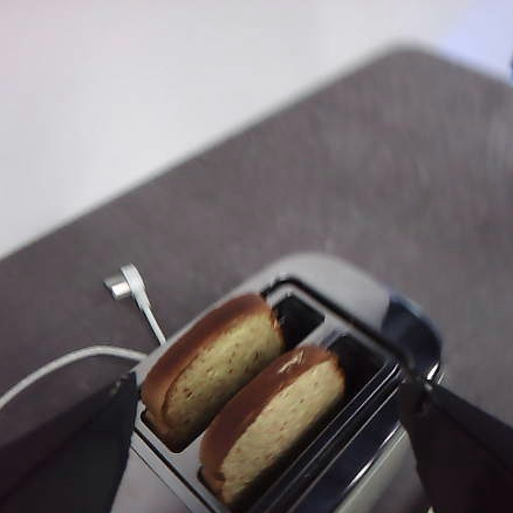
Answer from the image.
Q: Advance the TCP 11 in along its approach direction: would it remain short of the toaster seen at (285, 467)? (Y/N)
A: N
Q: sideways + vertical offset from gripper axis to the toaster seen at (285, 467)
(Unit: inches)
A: right 0.3 / down 5.3
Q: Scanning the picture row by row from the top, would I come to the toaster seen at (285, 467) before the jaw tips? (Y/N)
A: N
